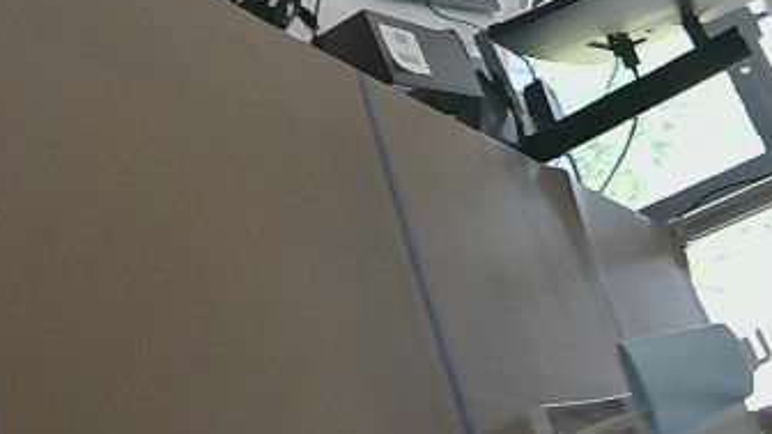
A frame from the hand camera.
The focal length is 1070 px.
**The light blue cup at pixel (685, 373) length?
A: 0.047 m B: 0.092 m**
B

